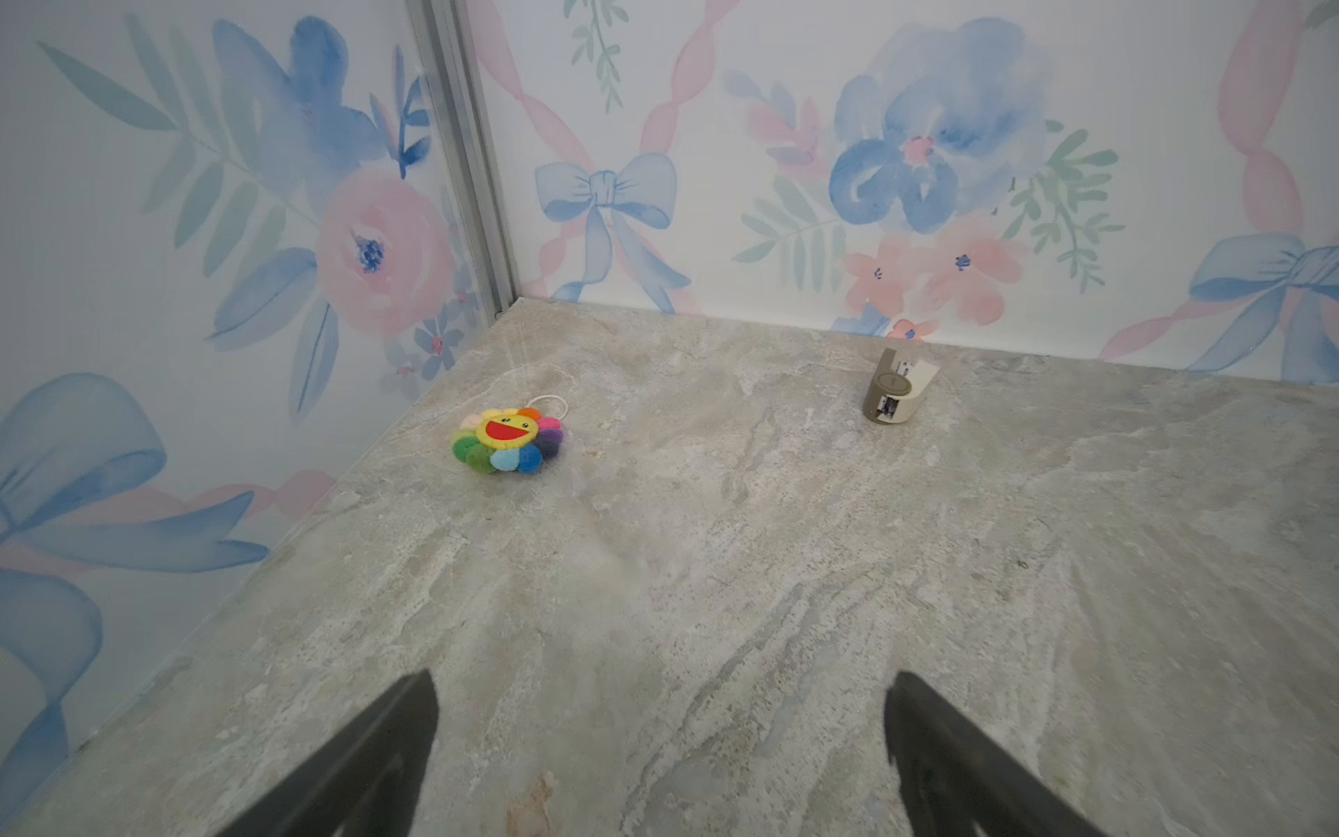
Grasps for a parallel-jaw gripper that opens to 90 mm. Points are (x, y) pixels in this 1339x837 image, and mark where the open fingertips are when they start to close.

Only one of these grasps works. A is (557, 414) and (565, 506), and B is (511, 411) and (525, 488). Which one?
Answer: B

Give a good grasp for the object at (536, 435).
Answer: [[499, 500], [510, 408]]

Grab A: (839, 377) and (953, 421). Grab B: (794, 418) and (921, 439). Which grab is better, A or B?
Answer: A

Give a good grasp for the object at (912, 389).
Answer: [[856, 383], [937, 409]]

